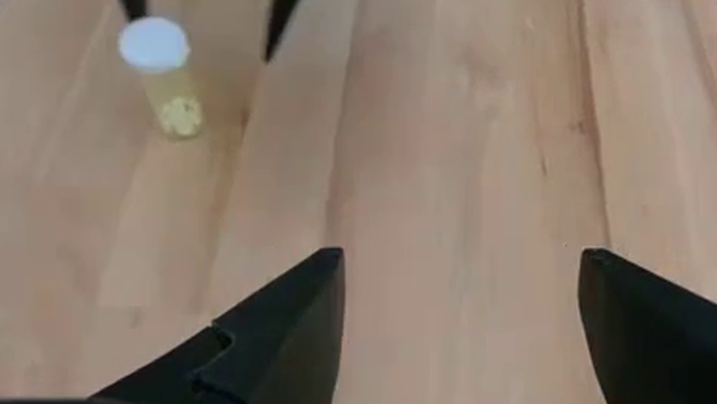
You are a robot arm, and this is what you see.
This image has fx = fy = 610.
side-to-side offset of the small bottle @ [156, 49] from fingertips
119mm left
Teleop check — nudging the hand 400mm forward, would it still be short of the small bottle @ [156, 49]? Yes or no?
no
